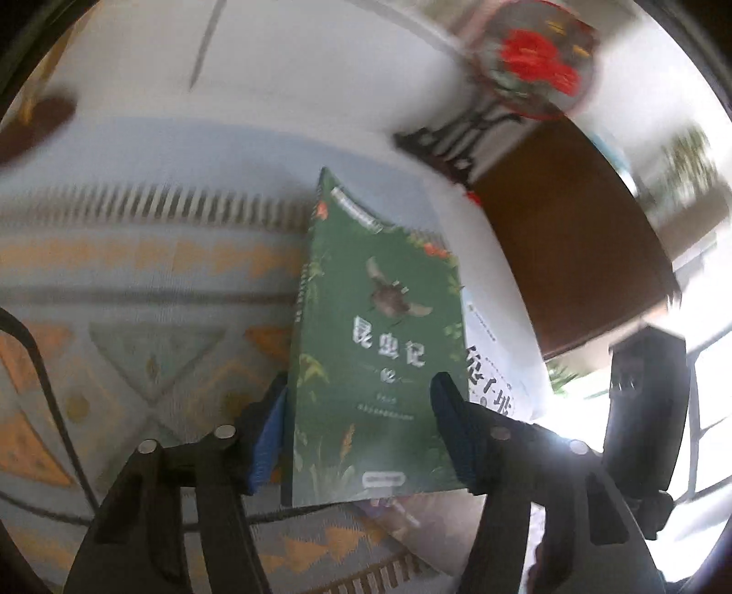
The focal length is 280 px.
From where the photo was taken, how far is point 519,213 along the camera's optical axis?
0.425 metres

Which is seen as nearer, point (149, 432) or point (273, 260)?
point (149, 432)

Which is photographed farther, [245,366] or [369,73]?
[369,73]

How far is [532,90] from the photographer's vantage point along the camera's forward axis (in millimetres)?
259

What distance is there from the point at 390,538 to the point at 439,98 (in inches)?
19.59

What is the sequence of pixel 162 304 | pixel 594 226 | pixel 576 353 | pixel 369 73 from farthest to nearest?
pixel 576 353 > pixel 594 226 > pixel 369 73 > pixel 162 304

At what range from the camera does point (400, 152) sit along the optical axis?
0.366 meters

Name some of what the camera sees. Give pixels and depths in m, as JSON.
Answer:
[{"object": "pale blue patterned mat", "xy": [137, 283], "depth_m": 0.126}]

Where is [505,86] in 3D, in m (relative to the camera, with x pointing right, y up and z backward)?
(0.199, 0.304, -0.265)

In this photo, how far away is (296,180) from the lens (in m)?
0.228

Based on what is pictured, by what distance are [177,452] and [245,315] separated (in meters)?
0.099

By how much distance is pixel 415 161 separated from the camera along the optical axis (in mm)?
379

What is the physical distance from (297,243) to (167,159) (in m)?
0.138

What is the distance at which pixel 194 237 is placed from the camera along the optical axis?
0.157 meters

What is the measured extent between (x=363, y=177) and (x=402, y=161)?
0.111 meters

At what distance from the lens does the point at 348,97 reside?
0.304 meters

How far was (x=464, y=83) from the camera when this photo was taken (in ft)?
0.958

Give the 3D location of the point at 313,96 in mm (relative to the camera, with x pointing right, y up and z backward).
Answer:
(-66, 274, -291)
